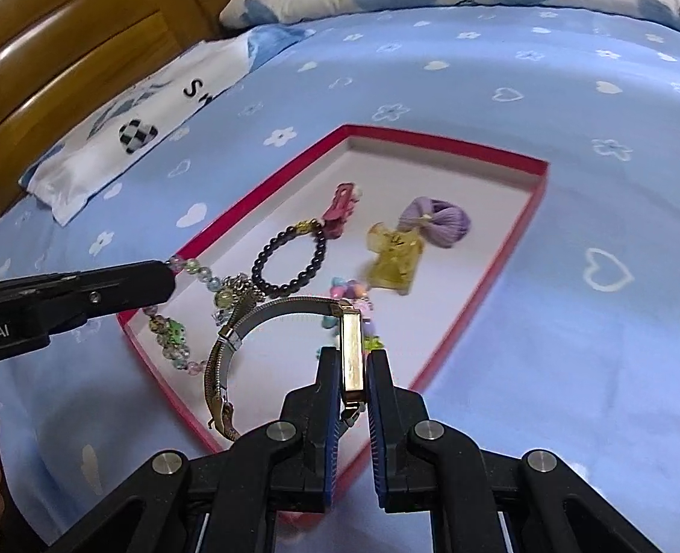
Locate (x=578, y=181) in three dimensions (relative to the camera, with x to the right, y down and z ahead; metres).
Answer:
(0.195, -0.076, 0.251)

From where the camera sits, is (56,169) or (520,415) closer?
(520,415)

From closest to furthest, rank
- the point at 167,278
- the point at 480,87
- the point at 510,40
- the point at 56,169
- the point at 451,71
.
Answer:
1. the point at 167,278
2. the point at 480,87
3. the point at 451,71
4. the point at 510,40
5. the point at 56,169

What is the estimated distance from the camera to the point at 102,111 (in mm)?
739

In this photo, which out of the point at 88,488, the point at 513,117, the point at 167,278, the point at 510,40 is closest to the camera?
the point at 167,278

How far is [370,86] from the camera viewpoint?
0.47 metres

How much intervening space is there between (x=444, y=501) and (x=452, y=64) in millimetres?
543

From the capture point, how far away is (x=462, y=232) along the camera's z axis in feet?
0.81

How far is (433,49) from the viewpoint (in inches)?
19.98

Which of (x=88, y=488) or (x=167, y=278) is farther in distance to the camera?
(x=88, y=488)

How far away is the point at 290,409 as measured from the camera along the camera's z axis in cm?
9.1

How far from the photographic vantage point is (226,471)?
67 millimetres

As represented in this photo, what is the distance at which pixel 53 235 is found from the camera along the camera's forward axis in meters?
0.45

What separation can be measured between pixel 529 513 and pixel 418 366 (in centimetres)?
13.8

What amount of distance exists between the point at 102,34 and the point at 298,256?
98.5cm

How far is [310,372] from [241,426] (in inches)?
2.04

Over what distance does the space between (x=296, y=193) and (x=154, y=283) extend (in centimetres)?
21.4

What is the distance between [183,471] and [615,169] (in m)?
0.35

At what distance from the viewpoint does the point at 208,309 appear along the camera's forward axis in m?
0.27

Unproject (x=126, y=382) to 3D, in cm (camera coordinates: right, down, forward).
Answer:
(-15.8, 7.9, 23.5)

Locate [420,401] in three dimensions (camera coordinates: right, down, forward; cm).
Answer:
(2.2, 3.4, 9.6)

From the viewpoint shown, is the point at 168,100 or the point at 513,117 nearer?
the point at 513,117

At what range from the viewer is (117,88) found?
794 mm
